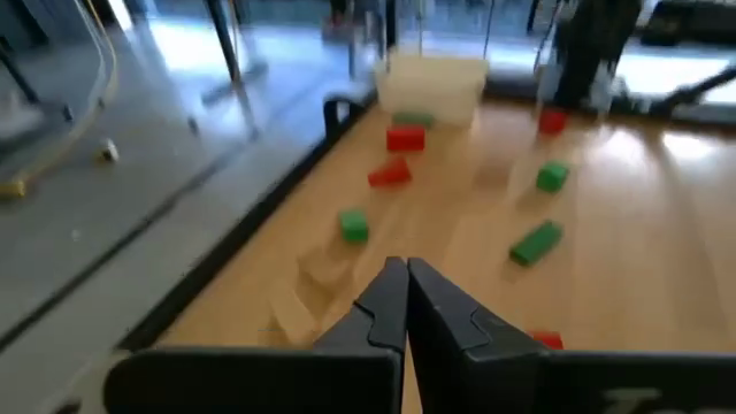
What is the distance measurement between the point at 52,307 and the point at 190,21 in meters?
4.220

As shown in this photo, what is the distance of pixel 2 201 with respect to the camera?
2.046 m

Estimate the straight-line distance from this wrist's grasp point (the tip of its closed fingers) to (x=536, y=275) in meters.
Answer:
0.360

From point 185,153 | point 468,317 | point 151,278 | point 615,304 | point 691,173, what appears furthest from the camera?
point 185,153

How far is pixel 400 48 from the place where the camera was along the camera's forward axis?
76.2cm

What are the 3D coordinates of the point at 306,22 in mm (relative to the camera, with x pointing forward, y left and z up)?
(3877, 682, 1977)

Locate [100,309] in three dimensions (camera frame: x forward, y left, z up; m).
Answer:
(1.446, 1.064, -0.388)

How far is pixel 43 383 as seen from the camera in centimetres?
122.9

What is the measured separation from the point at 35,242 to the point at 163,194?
23.42 inches

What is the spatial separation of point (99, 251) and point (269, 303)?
1724 mm

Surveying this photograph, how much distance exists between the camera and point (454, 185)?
1.816 ft

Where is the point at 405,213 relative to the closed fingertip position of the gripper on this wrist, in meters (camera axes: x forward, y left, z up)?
(0.403, -0.036, 0.016)

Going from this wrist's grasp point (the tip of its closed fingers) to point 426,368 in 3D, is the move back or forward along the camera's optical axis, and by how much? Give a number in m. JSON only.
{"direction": "back", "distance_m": 0.030}

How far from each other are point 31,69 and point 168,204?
124.67 inches

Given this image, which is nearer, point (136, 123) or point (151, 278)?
point (151, 278)

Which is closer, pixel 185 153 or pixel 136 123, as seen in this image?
pixel 185 153

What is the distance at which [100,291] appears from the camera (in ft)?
4.980

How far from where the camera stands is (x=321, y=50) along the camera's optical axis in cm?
378.1

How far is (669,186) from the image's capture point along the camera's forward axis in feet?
1.717

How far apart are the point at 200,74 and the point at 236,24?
116.1 cm

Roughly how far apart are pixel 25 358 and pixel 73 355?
0.165 metres

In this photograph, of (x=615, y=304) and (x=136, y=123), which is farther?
(x=136, y=123)

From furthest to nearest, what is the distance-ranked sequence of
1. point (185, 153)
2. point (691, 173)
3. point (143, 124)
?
point (143, 124), point (185, 153), point (691, 173)

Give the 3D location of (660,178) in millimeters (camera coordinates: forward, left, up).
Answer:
(538, -423, 47)

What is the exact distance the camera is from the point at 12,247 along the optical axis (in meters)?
1.748

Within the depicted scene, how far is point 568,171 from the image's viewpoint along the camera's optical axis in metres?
0.526

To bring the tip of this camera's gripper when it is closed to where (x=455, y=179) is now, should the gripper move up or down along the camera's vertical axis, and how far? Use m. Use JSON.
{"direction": "up", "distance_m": 0.066}
